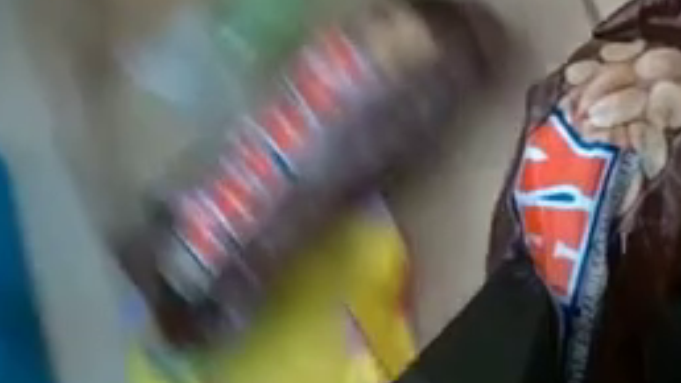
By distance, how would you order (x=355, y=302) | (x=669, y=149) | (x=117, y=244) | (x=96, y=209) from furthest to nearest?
(x=96, y=209) → (x=117, y=244) → (x=355, y=302) → (x=669, y=149)

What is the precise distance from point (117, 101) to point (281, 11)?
50 mm

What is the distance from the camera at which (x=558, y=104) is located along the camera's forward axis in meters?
0.093

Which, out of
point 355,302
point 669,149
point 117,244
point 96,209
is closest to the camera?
point 669,149

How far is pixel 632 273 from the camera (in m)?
0.088

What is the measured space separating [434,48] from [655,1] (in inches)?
3.30

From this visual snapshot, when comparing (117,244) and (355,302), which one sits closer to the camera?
(355,302)

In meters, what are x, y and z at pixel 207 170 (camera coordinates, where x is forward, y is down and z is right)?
(0.193, -0.005, -0.027)

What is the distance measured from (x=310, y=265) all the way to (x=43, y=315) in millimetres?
83

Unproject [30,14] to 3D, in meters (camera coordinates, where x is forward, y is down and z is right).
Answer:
(0.247, -0.048, -0.081)

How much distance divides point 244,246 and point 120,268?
0.055 metres

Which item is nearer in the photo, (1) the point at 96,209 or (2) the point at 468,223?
(2) the point at 468,223

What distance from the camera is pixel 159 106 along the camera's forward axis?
0.743ft

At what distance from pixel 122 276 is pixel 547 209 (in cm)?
15.4

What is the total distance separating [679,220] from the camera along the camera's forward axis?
87 millimetres

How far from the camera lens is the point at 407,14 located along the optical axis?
18.1cm

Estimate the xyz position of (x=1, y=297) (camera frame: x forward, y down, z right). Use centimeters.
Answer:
(22.4, 2.5, -7.8)

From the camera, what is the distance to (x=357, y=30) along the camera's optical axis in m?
0.184

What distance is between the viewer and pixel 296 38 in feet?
0.695

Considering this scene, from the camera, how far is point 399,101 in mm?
176

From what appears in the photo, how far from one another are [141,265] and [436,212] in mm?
66

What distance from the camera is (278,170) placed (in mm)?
183
